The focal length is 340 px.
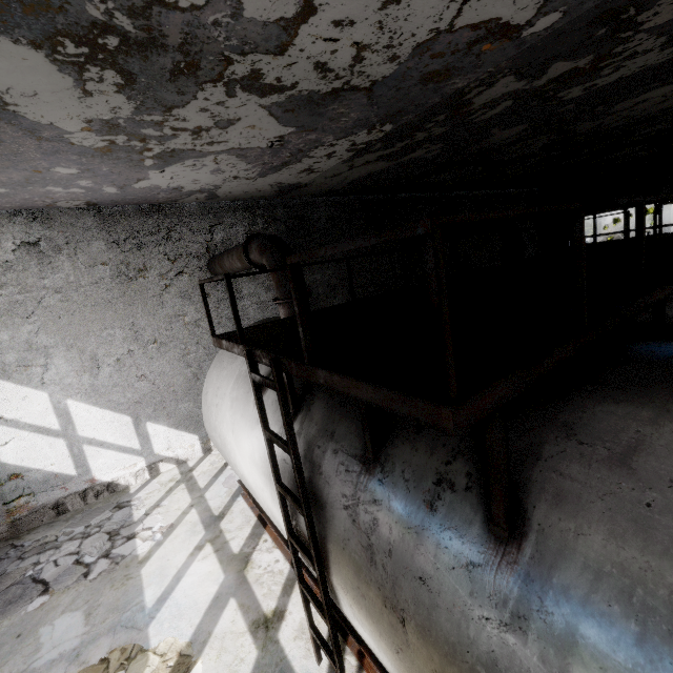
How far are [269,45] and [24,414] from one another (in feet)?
28.8

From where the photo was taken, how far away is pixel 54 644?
4.89 metres

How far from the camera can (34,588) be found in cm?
593

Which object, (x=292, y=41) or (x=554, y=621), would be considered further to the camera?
(x=292, y=41)

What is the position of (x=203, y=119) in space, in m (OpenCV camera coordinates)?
(-1.86, -3.04, 4.71)

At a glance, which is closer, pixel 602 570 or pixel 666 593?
pixel 666 593

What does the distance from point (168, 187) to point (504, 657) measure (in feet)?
29.0

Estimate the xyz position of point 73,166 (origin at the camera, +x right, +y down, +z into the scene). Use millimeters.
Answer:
(-4315, -2782, 5512)

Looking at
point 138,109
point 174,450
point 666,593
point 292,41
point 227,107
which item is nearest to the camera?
point 666,593

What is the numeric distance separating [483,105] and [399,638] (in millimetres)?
7444

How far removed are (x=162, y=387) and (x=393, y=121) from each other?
27.0 ft

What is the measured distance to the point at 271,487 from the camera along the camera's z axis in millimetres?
4008

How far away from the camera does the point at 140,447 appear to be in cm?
880

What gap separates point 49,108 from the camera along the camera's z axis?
386 cm

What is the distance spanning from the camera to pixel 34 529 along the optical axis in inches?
300

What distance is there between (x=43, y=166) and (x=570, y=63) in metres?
8.18

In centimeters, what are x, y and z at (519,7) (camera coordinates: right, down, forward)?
(192, -344, 353)

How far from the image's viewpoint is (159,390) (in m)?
8.95

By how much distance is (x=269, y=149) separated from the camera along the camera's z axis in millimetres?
6262

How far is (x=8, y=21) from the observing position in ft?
8.68

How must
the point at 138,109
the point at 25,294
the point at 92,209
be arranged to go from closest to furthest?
1. the point at 138,109
2. the point at 25,294
3. the point at 92,209

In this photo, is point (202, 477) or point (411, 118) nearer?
point (411, 118)

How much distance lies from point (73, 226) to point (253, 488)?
734 centimetres
